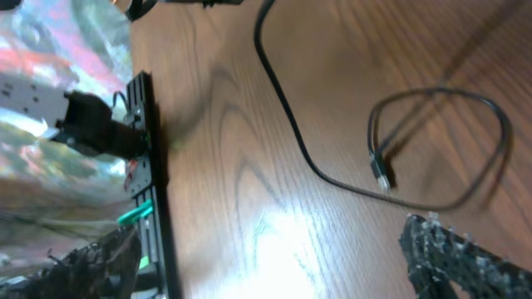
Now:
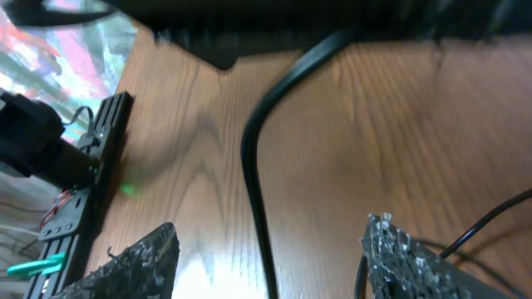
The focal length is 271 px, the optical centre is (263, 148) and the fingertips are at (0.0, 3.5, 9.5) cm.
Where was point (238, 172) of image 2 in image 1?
[256, 98]
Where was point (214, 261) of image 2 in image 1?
[260, 165]
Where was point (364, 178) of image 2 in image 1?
[358, 65]
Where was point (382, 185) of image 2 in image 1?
[374, 64]
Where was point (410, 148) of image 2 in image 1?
[391, 26]
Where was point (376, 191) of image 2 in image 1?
[369, 71]
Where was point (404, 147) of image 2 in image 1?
[386, 28]
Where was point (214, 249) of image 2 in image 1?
[257, 158]
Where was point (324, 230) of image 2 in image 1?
[335, 113]
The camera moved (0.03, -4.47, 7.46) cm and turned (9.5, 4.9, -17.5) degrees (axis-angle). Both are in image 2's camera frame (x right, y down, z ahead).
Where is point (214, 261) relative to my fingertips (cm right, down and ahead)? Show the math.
Same point in image 1: (260, 165)
Lens distortion: small
With the camera's turn undone = (260, 165) rotated by (-9.5, -4.9, 17.5) degrees = (225, 205)
Parallax in y = 205 - 261 = -56 px
Pixels from centre = 205 - 148 = 57 px
Depth = (focal length * move down - pixels from centre * move ahead) / parallax = (271 * (-4.47) - 57 * 7.46) / (-56) = (-1211.37 - 425.22) / (-56) = -1636.59 / (-56) = 29.2 cm
Right of the camera = (x - centre x) * depth / focal length = (214 - 263) * 29.2 / 271 = -5.3 cm
Down from the camera = (y - centre y) * depth / focal length = (261 - 148) * 29.2 / 271 = 12.2 cm
From the fingertips = (right, down, depth) - fingertips = (-5.3, 12.2, 29.2) - (0.0, 3.5, 9.5) = (-5.3, 8.7, 19.7) cm
Between the fingers? no
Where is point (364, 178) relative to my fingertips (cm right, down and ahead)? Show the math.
Same point in image 1: (358, 65)
Lens distortion: small
With the camera's turn undone = (358, 65) rotated by (-9.5, -4.9, 17.5) degrees = (343, 140)
Parallax in y = 140 - 178 = -38 px
Pixels from centre = 140 - 148 = -8 px
Depth = (focal length * move down - pixels from centre * move ahead) / parallax = (271 * (-4.47) - (-8) * 7.46) / (-38) = (-1211.37 - (-59.68)) / (-38) = -1151.69 / (-38) = 30.3 cm
Right of the camera ≈ 11.4 cm
Down from the camera ≈ 3.5 cm
From the fingertips = (right, down, depth) - fingertips = (11.4, 3.5, 30.3) - (0.0, 3.5, 9.5) = (11.4, 0.0, 20.8) cm
Between the fingers? no
